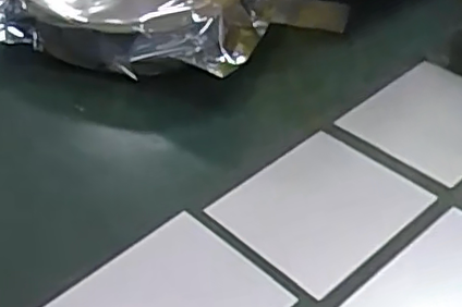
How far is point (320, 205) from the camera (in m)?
0.370
